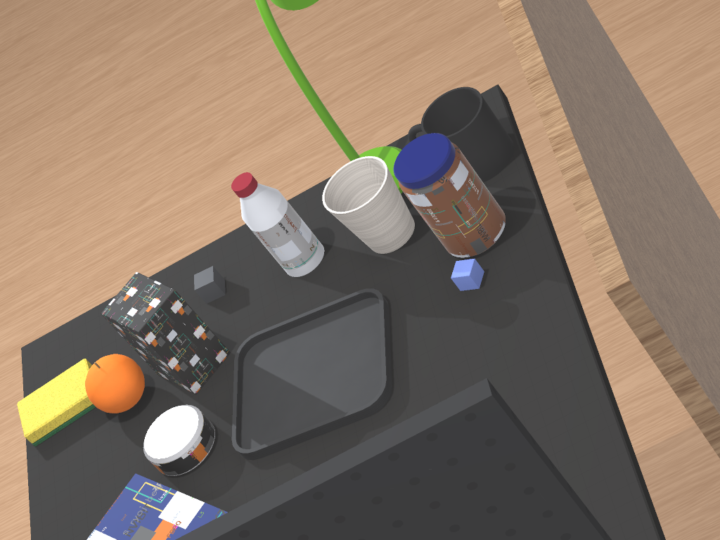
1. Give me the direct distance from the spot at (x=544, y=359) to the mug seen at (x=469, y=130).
~0.34 m
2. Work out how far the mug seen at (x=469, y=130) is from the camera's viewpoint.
~2.55 m
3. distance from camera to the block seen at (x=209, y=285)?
~2.71 m
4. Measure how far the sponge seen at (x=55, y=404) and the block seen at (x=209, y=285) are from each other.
~0.25 m
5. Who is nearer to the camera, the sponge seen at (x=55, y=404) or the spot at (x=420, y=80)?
The sponge seen at (x=55, y=404)
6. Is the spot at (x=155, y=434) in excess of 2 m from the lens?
Yes
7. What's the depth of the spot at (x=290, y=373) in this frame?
~2.56 m
